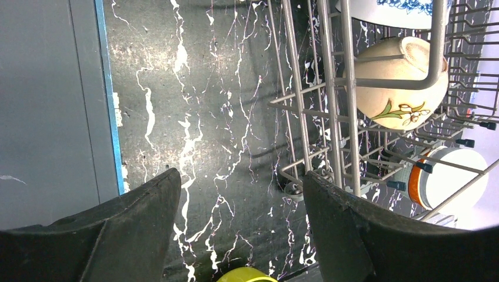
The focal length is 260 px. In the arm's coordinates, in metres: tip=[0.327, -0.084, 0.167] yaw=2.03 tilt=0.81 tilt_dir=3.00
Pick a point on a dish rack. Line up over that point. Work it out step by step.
Dish rack: pixel (354, 153)
Spot straight below the gripper: (171, 131)
Offset right in the image: about 0.094 m
Offset up in the image: about 0.000 m
Image right, in the arm's axes = (cos(yaw), sin(yaw)) = (cos(2.03), sin(2.03)) = (-0.443, 0.896)
Image up, in the arm's axes = (-sin(yaw), cos(yaw)) = (-0.896, -0.443)
Move = offset right * image right + offset up * image up = 0.094 * (-0.443, 0.896) + 0.000 * (-0.896, -0.443) = (-0.042, 0.084) m
Target = tip + move = (0.327, -0.084) + (-0.042, 0.084) = (0.285, 0.000) m
Distance to move = sqrt((-0.042)^2 + 0.084^2) = 0.094 m
Already lined up (within 0.02 m)? 0.094 >= 0.02, so no
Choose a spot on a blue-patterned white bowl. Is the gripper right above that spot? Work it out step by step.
Blue-patterned white bowl: pixel (406, 14)
Spot straight below the gripper: (171, 131)
Offset right in the image: about 0.194 m
Offset up in the image: about 0.116 m
Image right, in the arm's axes = (cos(yaw), sin(yaw)) = (cos(2.03), sin(2.03)) = (-0.443, 0.896)
Image up, in the arm's axes = (-sin(yaw), cos(yaw)) = (-0.896, -0.443)
Move = offset right * image right + offset up * image up = 0.194 * (-0.443, 0.896) + 0.116 * (-0.896, -0.443) = (-0.190, 0.122) m
Target = tip + move = (0.327, -0.084) + (-0.190, 0.122) = (0.137, 0.038) m
Distance to move = sqrt((-0.190)^2 + 0.122^2) = 0.226 m
Lined up (within 0.02 m)? 0.226 >= 0.02, so no
